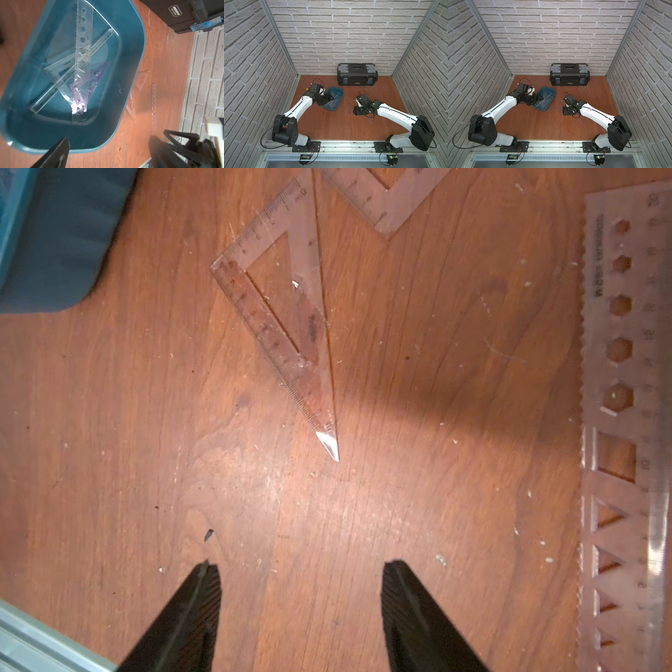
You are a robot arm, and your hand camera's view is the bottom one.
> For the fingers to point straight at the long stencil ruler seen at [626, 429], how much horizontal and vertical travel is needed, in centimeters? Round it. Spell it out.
thirteen centimetres right; one centimetre up
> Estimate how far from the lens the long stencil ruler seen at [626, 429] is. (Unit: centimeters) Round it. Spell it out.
fourteen centimetres
